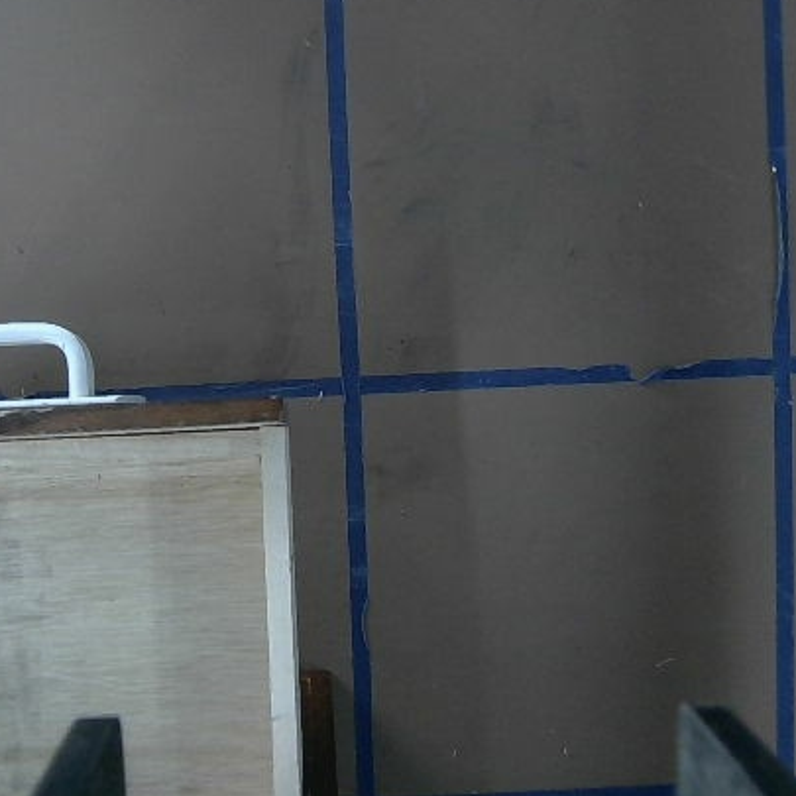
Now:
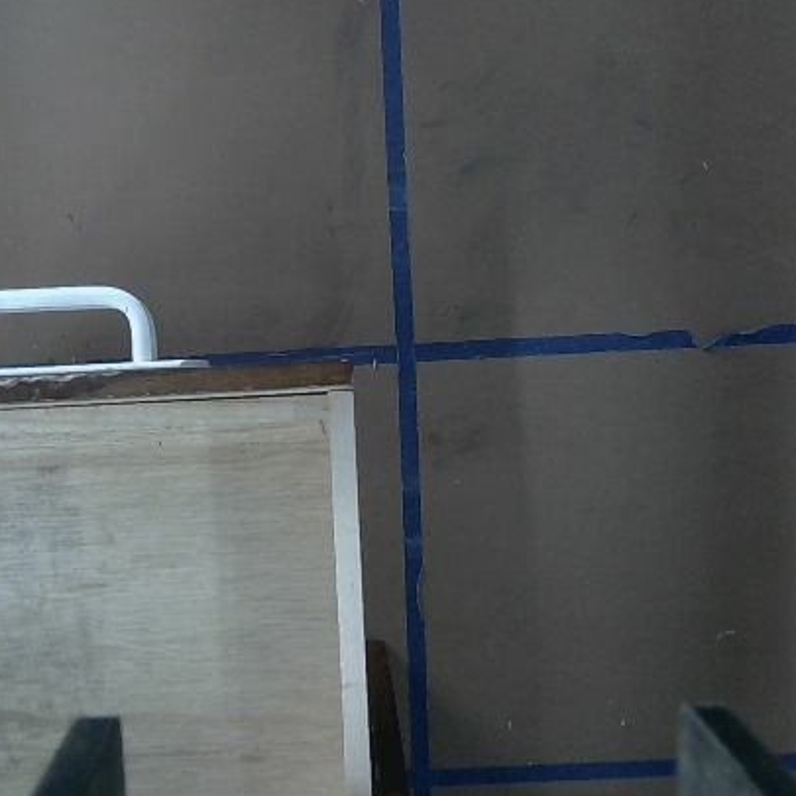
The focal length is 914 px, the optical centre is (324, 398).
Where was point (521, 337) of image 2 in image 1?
[464, 370]
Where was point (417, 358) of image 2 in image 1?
[362, 391]
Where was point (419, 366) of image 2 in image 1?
[364, 398]
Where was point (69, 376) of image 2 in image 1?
[3, 412]
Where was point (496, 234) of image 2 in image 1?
[438, 271]
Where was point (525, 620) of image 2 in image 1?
[469, 649]
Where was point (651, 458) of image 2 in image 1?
[591, 490]
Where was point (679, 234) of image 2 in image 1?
[615, 272]
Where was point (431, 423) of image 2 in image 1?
[376, 455]
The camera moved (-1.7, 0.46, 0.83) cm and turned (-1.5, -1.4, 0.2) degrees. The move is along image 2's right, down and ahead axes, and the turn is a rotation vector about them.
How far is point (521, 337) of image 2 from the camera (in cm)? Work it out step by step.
Match in image 1: (464, 370)
Lens distortion: small
Without the rotation = (464, 370) rotated by (1.5, 1.4, -0.2) degrees = (487, 345)
Parallax in x = 487 - 521 = -34 px
Pixels from centre = 487 - 324 = 163 px
Depth = (focal length * move right - pixels from centre * move ahead) / parallax = (914 * (-1.7) - 163 * 0.83) / (-34) = (-1553.8 - 135.29) / (-34) = -1689.09 / (-34) = 49.7 cm
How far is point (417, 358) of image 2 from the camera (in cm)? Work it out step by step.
Match in image 1: (362, 391)
Lens distortion: small
Without the rotation = (362, 391) rotated by (1.5, 1.4, -0.2) degrees = (384, 367)
Parallax in x = 384 - 417 = -33 px
Pixels from centre = 384 - 324 = 60 px
Depth = (focal length * move right - pixels from centre * move ahead) / parallax = (914 * (-1.7) - 60 * 0.83) / (-33) = (-1553.8 - 49.8) / (-33) = -1603.6 / (-33) = 48.6 cm
